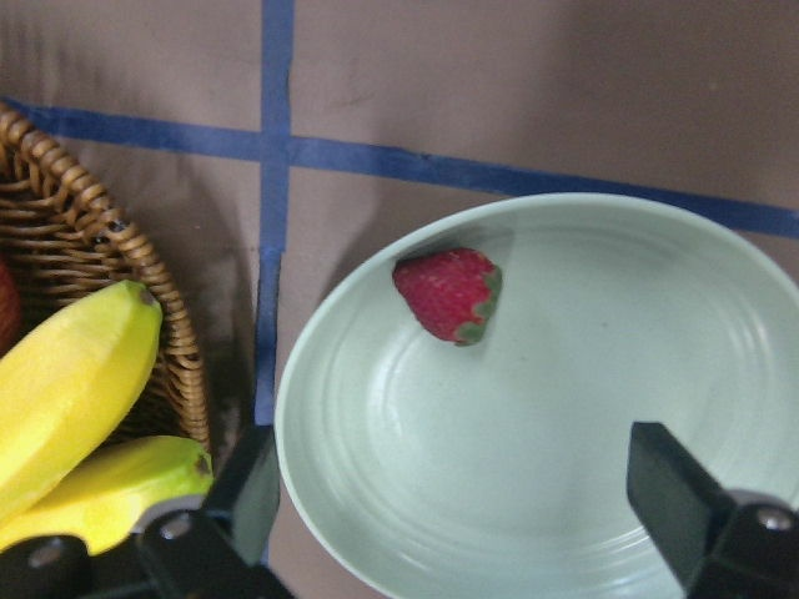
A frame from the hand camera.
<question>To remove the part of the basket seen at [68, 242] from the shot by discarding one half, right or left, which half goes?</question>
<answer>left</answer>
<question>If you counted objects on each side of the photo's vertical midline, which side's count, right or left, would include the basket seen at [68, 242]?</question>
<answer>left</answer>
